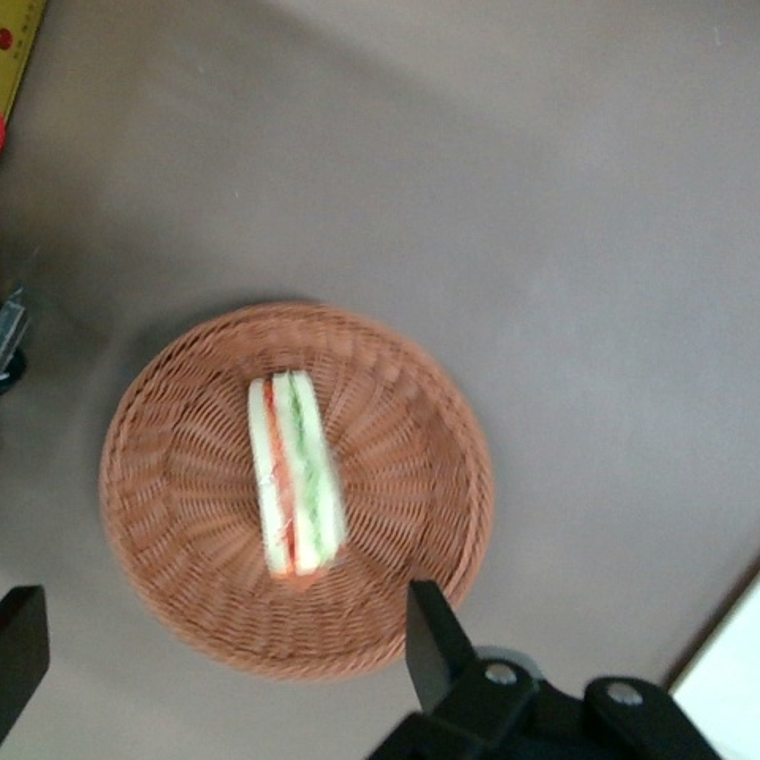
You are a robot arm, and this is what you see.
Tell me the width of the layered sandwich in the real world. 0.056 m.
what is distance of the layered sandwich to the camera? 0.417 m.
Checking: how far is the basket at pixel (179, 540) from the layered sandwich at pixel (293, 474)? 0.152 m.
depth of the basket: 0.511 m.
